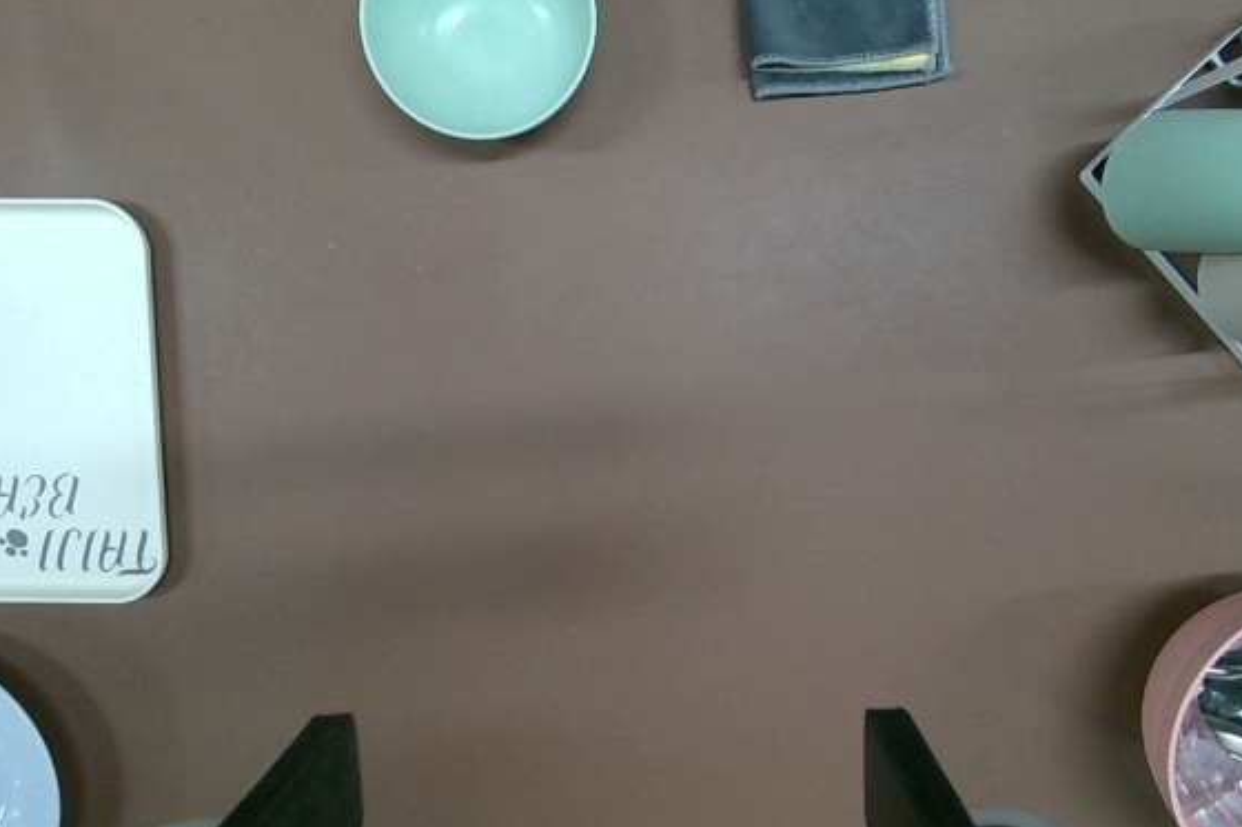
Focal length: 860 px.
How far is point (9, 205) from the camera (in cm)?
54.7
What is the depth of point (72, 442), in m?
0.566
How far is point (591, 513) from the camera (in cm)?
56.9
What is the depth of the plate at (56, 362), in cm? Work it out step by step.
Actual span ~ 26.6 cm
Edge pixels: (60, 200), (60, 599)
Apparent span = 599 - 200 = 399 px
Distance from the camera = focal length * actual span / apparent span = 860 * 26.6 / 399 = 57.3 cm
